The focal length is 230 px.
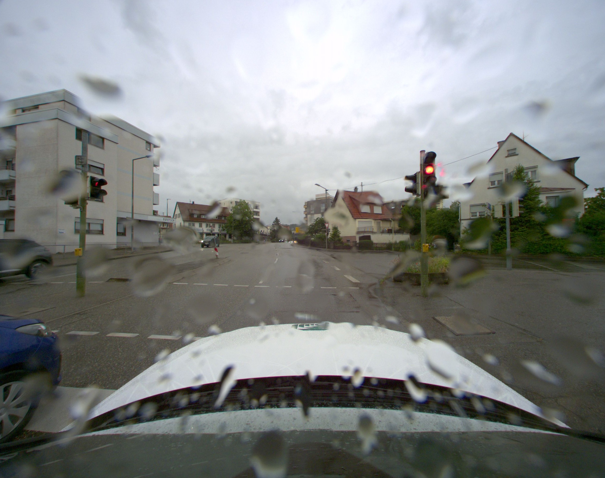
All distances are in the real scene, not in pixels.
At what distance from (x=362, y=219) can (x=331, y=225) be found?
6.70 m

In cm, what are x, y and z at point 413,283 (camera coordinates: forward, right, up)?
(672, 316, -133)

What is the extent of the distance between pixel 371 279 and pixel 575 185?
74.4 ft

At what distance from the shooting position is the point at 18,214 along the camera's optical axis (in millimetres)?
20948

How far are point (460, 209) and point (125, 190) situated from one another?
38.6 metres

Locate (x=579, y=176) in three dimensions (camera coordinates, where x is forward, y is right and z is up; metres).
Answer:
(18.00, 21.67, 4.79)

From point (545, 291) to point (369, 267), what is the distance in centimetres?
696

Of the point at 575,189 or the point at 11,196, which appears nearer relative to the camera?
the point at 575,189

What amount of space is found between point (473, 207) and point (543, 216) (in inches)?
228

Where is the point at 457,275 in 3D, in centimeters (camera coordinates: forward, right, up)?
(748, 499, -123)

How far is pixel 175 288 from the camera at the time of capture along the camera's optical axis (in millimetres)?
6848

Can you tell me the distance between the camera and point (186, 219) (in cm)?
6943

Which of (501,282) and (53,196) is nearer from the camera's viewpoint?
(501,282)

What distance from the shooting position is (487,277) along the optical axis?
24.7ft

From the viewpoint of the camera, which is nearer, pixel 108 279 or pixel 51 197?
pixel 108 279

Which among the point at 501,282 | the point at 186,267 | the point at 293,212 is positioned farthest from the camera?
the point at 293,212

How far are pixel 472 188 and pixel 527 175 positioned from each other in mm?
4340

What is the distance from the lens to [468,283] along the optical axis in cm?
652

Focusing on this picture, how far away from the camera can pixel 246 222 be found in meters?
77.5

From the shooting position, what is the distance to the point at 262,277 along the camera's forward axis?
8.77m

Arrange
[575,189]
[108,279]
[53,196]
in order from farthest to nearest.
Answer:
1. [53,196]
2. [575,189]
3. [108,279]

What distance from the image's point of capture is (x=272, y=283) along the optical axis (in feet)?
24.8

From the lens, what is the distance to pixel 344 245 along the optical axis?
3154 cm
